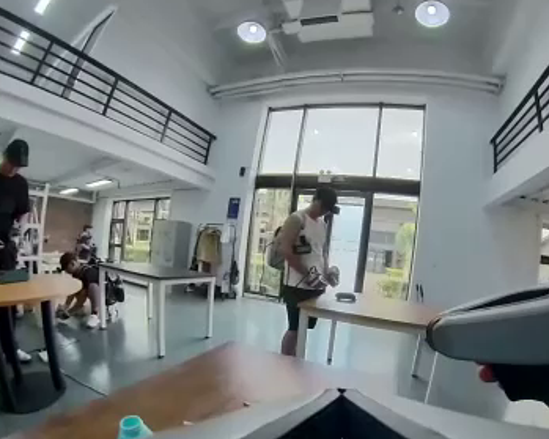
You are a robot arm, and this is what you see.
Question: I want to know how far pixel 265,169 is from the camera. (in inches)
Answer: 211.5

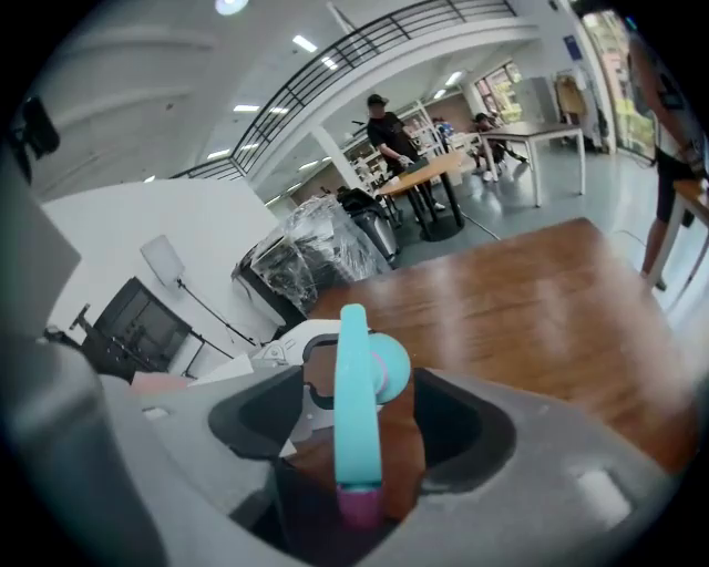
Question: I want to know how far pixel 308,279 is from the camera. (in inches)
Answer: 32.2

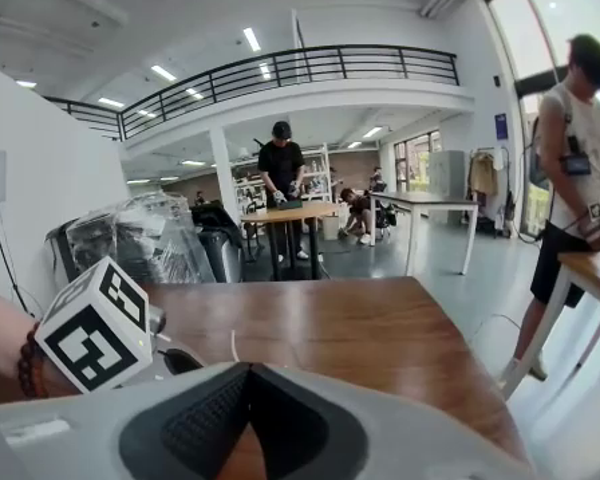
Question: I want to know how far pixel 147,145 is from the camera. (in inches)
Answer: 133.5

